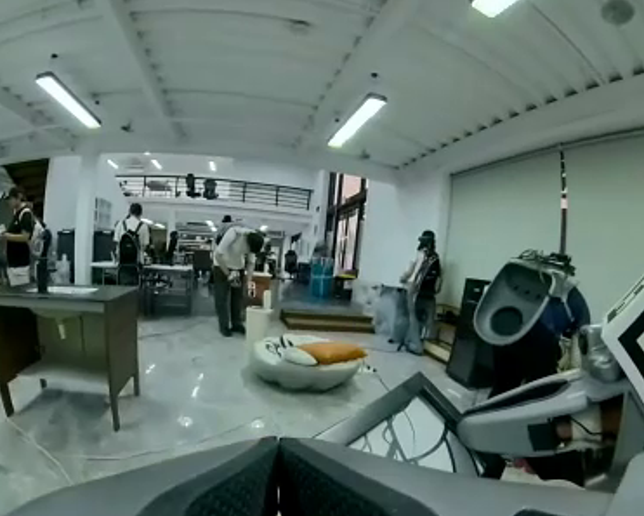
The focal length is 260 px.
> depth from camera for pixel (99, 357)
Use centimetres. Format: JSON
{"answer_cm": 126.2}
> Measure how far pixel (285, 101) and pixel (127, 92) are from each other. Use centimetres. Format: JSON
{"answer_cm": 185.5}
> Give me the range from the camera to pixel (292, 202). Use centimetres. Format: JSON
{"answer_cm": 602.1}
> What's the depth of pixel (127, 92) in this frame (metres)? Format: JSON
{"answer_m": 2.388}
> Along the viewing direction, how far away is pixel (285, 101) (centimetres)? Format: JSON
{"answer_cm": 299.7}
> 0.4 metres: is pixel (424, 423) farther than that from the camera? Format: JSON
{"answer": false}
